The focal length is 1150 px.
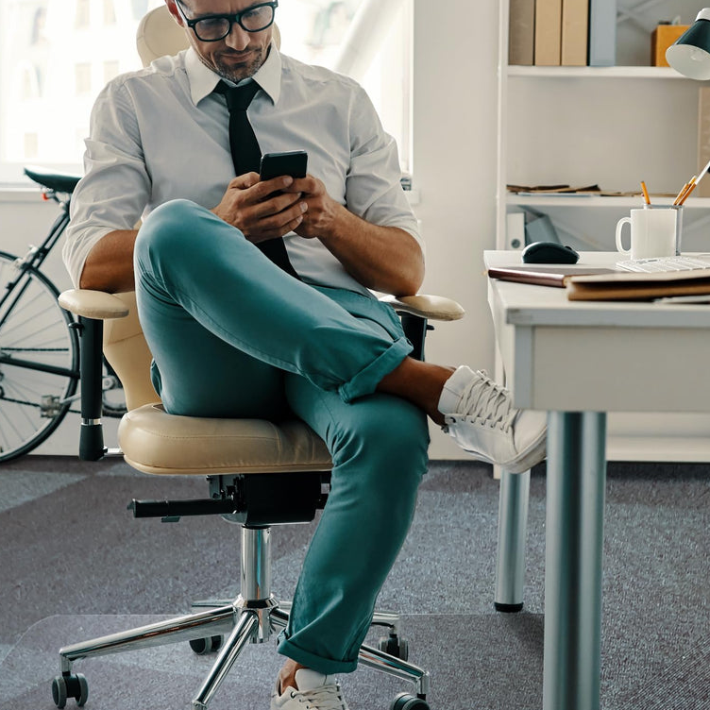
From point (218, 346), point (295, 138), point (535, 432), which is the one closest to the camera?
point (535, 432)

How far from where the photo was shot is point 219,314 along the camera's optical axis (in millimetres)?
1441

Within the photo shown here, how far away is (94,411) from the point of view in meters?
1.70

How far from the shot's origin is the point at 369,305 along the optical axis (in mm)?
1791

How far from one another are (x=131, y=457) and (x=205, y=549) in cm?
105

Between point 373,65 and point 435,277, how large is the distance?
76 centimetres

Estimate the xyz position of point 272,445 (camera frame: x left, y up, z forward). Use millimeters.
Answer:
(110, -120, 1522)

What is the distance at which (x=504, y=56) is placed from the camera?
129 inches

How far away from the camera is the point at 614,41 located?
330cm

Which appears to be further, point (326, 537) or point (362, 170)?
point (362, 170)

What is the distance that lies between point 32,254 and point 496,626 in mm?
1989

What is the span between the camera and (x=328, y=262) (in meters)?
1.85

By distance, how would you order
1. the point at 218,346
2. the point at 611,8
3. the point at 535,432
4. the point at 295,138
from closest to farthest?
1. the point at 535,432
2. the point at 218,346
3. the point at 295,138
4. the point at 611,8

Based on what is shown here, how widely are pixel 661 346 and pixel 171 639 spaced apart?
111 centimetres

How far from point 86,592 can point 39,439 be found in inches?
51.8

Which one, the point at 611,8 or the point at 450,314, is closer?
the point at 450,314

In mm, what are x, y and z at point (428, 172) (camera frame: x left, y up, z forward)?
(-220, 552, 3499)

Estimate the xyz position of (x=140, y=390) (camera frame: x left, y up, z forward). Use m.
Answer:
(0.35, -0.06, 1.84)

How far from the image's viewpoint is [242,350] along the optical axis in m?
1.49

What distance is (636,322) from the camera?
2.78ft

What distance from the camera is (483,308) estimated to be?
3535 mm

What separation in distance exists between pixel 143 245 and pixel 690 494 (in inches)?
81.6

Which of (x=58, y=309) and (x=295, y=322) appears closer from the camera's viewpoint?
(x=295, y=322)
